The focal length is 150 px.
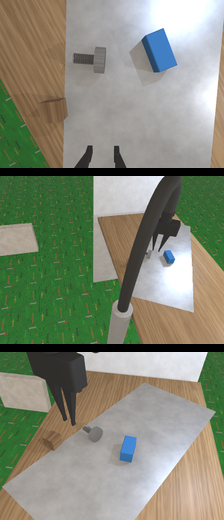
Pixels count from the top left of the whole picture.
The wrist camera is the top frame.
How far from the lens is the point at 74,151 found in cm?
31.1

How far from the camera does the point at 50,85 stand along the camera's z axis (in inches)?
11.88

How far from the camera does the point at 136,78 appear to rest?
30.2 cm

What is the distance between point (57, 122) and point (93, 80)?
101 mm

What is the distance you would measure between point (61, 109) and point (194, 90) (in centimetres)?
26.6

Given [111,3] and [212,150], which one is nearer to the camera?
[111,3]

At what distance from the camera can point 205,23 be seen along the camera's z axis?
295mm

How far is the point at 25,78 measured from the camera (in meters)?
0.301

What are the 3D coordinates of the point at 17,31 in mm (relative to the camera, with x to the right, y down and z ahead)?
(-187, -105, 294)

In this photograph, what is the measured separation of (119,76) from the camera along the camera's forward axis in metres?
0.301

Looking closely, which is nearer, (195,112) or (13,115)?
(195,112)

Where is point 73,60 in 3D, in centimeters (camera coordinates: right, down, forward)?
(-7.0, -4.3, 26.7)

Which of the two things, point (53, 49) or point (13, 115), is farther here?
point (13, 115)

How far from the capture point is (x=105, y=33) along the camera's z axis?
295 millimetres

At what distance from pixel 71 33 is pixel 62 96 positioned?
0.421 feet

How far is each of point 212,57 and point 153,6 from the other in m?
0.158

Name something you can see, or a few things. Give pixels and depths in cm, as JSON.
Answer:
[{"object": "block", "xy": [52, 111], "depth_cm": 26.6}, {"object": "bolt", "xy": [90, 59], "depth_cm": 26.7}]

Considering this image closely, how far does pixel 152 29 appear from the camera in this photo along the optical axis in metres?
0.295
